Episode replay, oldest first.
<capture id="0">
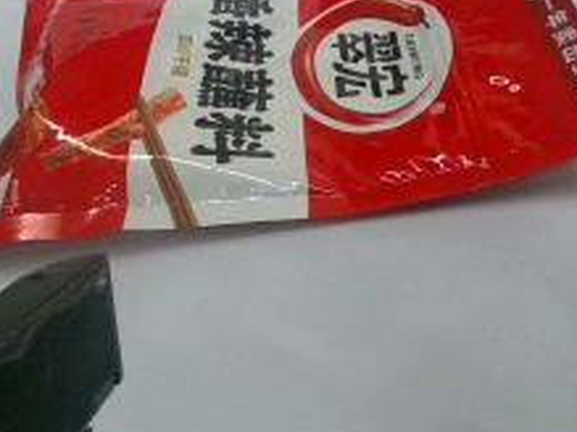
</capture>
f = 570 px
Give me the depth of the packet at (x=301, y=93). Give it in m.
approx. 0.217 m
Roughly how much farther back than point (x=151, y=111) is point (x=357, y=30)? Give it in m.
approx. 0.032 m
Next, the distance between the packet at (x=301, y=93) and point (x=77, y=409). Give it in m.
approx. 0.160 m
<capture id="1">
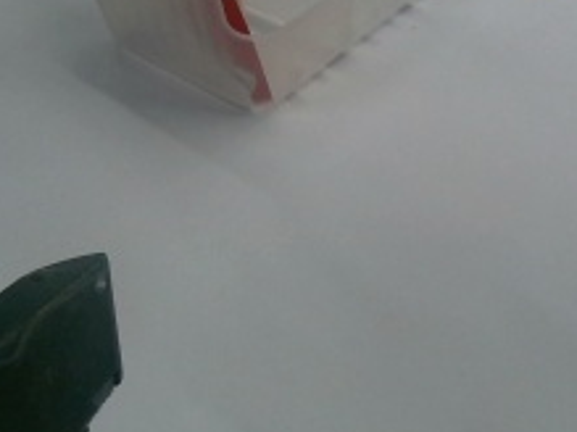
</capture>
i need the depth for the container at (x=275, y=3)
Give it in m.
approx. 0.364 m
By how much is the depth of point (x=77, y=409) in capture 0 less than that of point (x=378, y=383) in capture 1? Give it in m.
0.133 m
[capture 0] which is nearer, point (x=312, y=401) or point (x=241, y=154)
point (x=312, y=401)
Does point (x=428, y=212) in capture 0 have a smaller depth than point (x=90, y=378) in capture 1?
no
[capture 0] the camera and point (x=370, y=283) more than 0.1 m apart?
yes
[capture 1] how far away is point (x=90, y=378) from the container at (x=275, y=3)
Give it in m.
approx. 0.324 m
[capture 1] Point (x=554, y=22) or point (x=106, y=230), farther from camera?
point (x=554, y=22)
